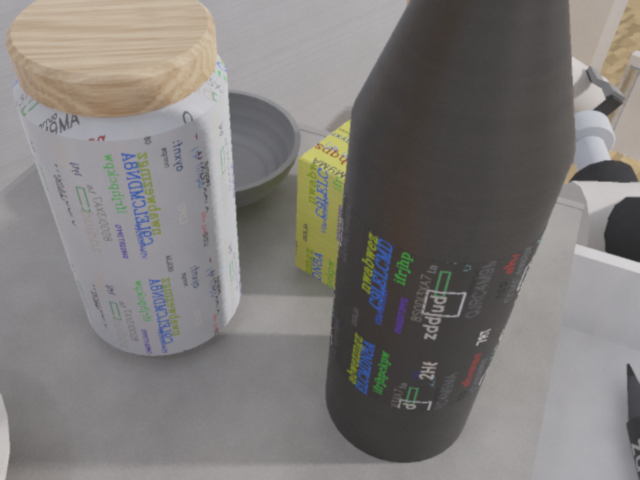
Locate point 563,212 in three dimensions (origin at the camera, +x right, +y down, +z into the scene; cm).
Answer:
(13.4, -1.5, 35.9)

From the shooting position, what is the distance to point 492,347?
0.701 feet

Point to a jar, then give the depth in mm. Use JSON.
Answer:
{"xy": [134, 162], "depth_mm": 203}

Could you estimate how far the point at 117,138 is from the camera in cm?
19.6

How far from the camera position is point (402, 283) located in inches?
7.16

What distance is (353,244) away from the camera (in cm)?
19.0

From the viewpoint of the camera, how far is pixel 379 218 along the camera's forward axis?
17.3cm

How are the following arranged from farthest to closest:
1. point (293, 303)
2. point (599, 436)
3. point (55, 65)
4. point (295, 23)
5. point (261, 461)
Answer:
point (295, 23) > point (599, 436) > point (293, 303) > point (261, 461) > point (55, 65)

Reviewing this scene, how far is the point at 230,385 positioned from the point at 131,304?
55 millimetres

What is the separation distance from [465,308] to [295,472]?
107 mm

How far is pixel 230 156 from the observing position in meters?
0.242

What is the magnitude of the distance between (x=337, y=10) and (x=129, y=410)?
0.767 metres

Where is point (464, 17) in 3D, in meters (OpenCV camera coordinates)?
(0.031, -0.047, 0.139)

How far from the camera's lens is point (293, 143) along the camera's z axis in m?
0.349

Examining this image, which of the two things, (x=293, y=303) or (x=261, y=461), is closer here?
(x=261, y=461)

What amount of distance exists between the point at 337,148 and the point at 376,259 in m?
0.106

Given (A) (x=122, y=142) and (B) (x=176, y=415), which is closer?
(A) (x=122, y=142)

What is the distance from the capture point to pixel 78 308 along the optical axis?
0.980ft
